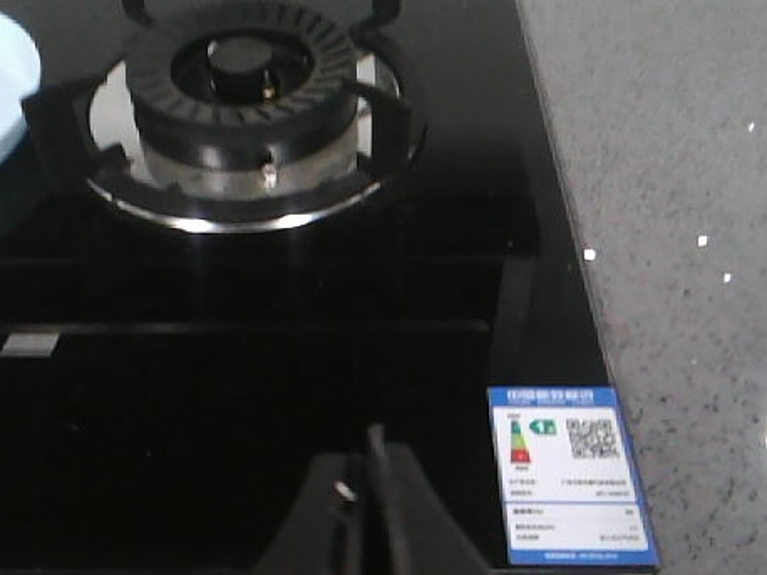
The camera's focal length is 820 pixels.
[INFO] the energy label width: 5 cm
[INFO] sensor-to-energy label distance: 28 cm
